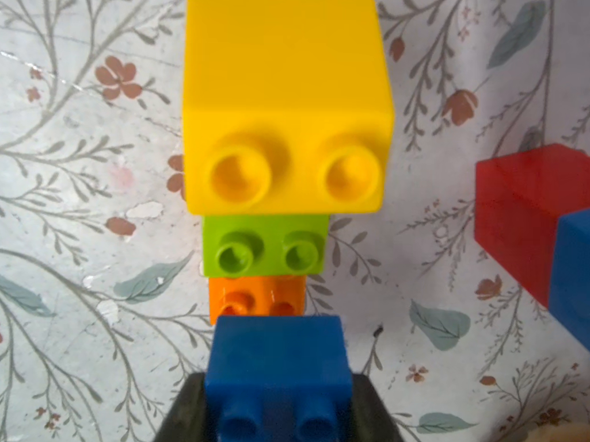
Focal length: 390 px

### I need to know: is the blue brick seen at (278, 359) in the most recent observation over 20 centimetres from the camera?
No.

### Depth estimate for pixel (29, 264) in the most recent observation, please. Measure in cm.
About 13.3 centimetres.

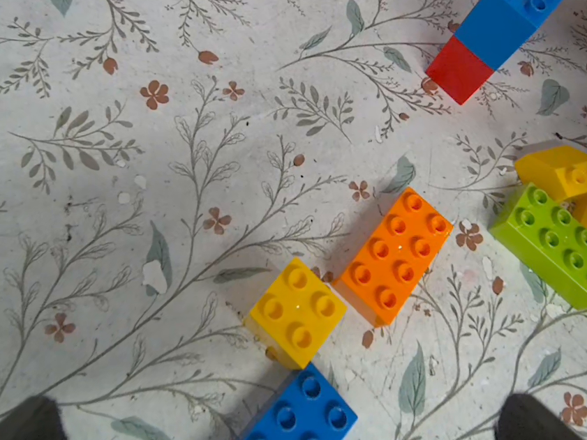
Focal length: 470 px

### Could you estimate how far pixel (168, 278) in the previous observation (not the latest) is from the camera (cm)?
About 14.4 centimetres.

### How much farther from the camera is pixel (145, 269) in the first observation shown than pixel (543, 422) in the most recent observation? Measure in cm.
5.4 centimetres.

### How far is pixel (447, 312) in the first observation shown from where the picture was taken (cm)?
About 17.3 centimetres.

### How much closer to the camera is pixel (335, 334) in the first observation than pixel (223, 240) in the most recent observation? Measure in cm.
15.0 centimetres.

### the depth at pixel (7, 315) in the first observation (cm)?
About 14.1 centimetres.

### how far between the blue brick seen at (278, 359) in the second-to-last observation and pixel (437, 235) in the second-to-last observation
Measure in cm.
About 9.1 centimetres.

